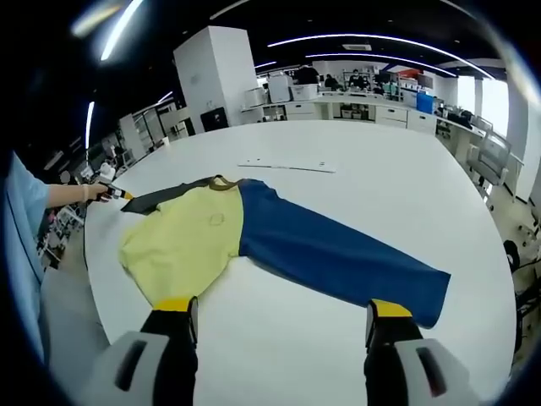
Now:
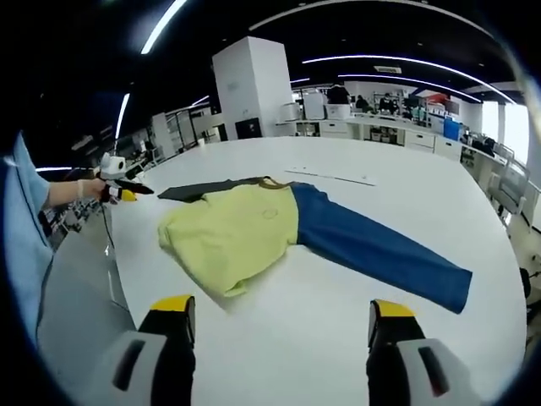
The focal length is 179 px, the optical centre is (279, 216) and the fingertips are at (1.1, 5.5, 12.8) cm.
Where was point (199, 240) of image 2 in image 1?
[149, 260]
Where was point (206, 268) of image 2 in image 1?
[156, 291]
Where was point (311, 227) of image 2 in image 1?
[255, 235]
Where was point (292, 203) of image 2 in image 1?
[238, 206]
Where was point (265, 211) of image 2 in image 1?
[212, 218]
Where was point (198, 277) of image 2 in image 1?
[150, 300]
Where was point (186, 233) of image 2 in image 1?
[139, 253]
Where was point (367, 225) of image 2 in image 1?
[320, 225]
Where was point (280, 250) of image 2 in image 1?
[221, 265]
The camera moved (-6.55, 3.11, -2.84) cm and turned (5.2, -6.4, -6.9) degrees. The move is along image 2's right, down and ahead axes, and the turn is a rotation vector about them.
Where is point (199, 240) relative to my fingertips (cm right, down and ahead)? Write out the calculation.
Same point in image 1: (149, 260)
Lens distortion: too large to triangulate
Depth by eye: about 29.7 cm
Right of the camera: about -14.4 cm
Down from the camera: about 4.3 cm
From the fingertips = (right, down, depth) - fingertips = (-14.4, 4.3, 29.7) - (1.1, 5.5, 12.8) = (-15.5, -1.2, 16.9) cm
Between the fingers? no
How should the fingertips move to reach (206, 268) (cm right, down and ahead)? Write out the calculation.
Same point in image 1: (156, 291)
Lens distortion: too large to triangulate
Depth by eye: about 25.3 cm
Right of the camera: about -11.2 cm
Down from the camera: about 8.1 cm
From the fingertips = (right, down, depth) - fingertips = (-11.2, 8.1, 25.3) - (1.1, 5.5, 12.8) = (-12.3, 2.6, 12.5) cm
Between the fingers? no
